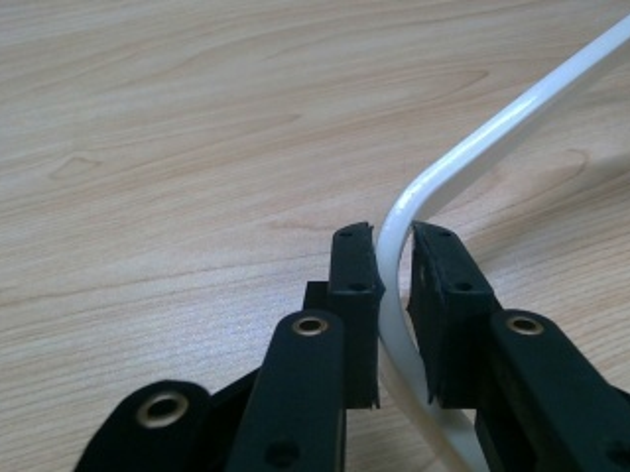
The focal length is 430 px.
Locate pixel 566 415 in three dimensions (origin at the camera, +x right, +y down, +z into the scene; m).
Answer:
(0.031, 0.022, 0.049)

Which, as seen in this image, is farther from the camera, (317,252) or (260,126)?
(260,126)

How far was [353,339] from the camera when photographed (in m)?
0.08

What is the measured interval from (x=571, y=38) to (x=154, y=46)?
0.23 metres

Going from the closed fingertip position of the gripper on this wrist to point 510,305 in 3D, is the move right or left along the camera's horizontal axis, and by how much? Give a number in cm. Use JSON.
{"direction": "right", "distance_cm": 5.1}

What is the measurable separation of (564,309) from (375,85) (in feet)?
0.44

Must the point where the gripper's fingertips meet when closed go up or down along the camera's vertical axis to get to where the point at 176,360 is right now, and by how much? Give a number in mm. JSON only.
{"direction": "down", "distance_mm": 34}

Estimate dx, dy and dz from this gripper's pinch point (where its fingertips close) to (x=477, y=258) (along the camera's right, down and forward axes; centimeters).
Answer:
(4.3, 0.1, 4.5)

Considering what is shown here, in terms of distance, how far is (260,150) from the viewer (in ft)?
0.64

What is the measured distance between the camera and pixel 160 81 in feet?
0.73

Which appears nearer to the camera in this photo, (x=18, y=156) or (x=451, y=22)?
(x=18, y=156)

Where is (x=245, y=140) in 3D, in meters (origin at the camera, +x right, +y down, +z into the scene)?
(-0.031, -0.043, 0.198)

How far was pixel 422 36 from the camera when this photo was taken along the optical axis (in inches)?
9.00

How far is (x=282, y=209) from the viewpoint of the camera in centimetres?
17.6

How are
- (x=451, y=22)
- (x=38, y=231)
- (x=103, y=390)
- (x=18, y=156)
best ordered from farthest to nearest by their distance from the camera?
(x=451, y=22)
(x=18, y=156)
(x=38, y=231)
(x=103, y=390)

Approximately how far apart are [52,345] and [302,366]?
129mm

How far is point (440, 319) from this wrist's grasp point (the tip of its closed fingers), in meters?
0.04

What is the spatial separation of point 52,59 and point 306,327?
24.2 cm

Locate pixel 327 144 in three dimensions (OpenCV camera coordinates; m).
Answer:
(0.006, -0.041, 0.193)

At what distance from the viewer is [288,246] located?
167mm

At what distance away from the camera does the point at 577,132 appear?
0.609 ft

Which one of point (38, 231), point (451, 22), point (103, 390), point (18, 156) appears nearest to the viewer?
point (103, 390)

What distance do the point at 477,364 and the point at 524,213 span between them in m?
0.11

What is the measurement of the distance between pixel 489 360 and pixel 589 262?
0.11 m

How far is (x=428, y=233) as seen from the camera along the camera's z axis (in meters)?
0.10

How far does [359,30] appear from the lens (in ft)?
0.77

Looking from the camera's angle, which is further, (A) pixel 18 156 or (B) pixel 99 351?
(A) pixel 18 156
